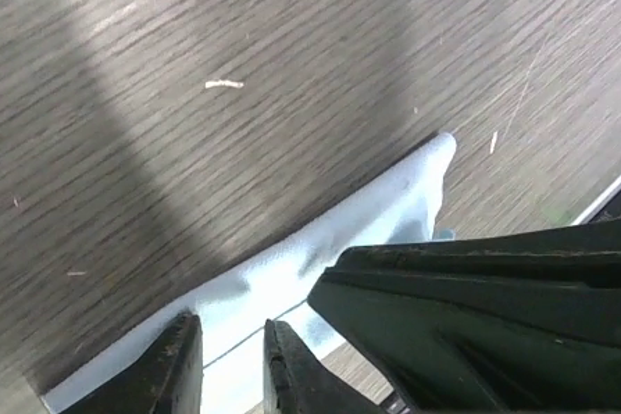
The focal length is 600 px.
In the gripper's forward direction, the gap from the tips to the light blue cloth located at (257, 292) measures 0.012 meters.
